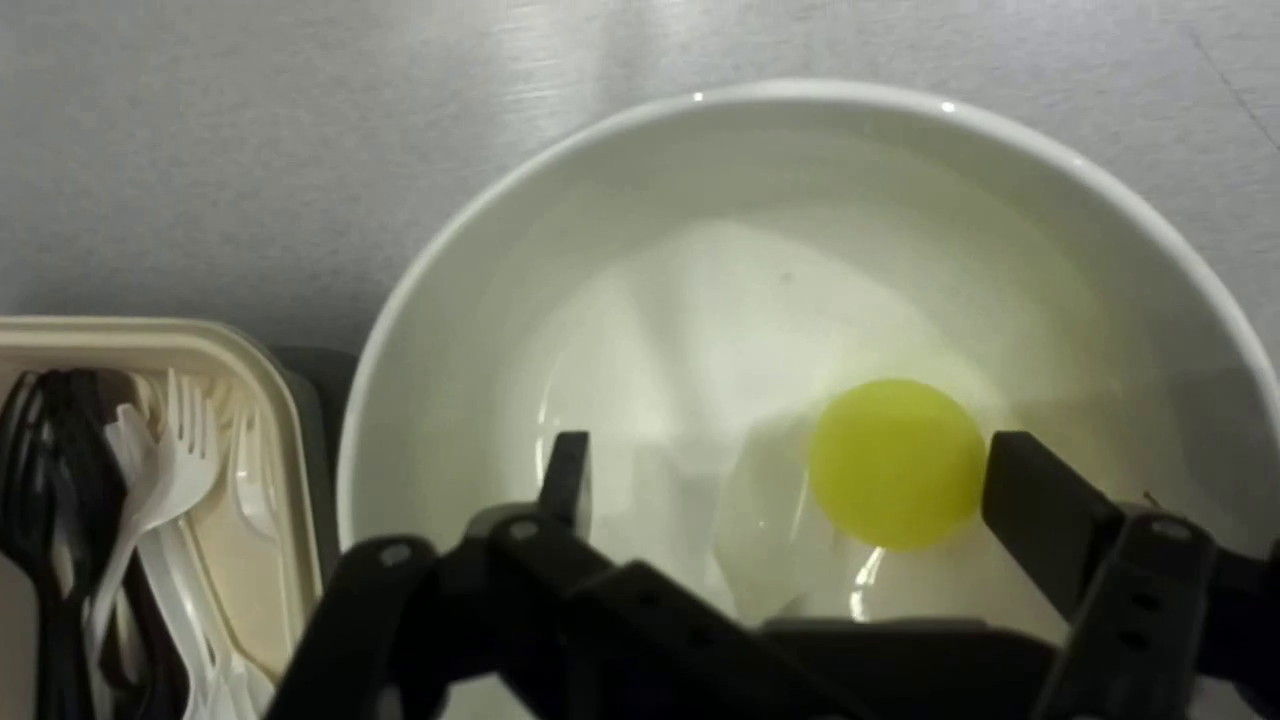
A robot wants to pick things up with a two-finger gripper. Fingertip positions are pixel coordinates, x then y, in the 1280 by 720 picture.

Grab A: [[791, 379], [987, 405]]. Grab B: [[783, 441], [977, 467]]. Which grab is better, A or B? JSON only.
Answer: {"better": "B", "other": "slips"}

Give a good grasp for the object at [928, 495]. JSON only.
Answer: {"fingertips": [[763, 442], [996, 457]]}

